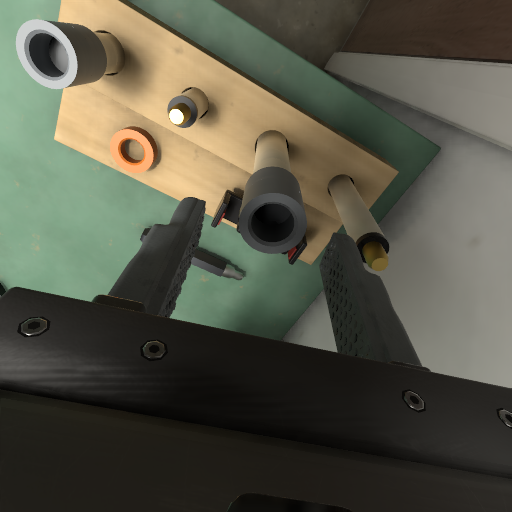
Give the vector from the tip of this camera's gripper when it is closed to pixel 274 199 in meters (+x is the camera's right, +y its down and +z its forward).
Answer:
(0.004, -0.015, -0.007)

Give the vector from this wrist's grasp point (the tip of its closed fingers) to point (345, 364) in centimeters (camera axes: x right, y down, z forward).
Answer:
(1.4, 3.2, -8.6)

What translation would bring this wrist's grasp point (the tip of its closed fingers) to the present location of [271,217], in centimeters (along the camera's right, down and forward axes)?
(0.4, -1.0, 2.0)

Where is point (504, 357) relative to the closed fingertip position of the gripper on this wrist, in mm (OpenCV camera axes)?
(129, 65, 22)

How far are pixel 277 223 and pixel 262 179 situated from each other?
26 mm

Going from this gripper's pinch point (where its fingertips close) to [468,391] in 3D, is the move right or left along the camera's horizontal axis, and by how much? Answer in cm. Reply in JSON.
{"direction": "right", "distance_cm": 4.0}

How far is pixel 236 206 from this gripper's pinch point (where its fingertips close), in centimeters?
15.1

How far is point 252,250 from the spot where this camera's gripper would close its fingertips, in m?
0.215

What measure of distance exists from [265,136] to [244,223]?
0.130 m

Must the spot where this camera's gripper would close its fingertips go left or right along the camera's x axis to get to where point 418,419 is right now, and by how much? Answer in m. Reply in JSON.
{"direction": "right", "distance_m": 0.025}

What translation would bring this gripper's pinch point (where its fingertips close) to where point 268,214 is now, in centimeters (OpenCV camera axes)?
(0.2, -1.2, 1.9)

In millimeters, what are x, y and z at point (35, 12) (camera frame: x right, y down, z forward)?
(-173, -191, 255)

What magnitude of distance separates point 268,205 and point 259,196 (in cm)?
2.4

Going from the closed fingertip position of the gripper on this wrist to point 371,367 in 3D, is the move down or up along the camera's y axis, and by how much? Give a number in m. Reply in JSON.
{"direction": "down", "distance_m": 0.033}

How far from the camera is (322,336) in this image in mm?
352

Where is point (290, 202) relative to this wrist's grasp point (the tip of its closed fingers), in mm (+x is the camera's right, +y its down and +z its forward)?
(11, -14, -6)

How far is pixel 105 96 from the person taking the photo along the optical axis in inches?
10.83

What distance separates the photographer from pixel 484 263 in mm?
210

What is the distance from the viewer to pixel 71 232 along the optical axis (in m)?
0.363

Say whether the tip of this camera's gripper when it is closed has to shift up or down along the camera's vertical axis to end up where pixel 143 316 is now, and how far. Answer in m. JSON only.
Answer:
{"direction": "down", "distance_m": 0.022}
